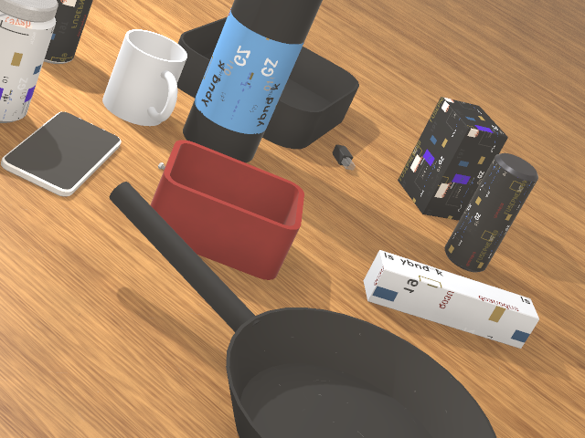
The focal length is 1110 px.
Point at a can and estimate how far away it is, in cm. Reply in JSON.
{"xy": [491, 212], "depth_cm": 122.3}
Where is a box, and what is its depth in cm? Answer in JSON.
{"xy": [450, 299], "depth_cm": 112.0}
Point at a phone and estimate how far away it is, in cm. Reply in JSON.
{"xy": [61, 153], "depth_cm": 110.4}
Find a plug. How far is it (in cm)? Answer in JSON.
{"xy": [344, 157], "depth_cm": 136.4}
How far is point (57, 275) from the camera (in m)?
0.945
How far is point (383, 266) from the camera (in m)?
1.102
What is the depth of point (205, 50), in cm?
148.3
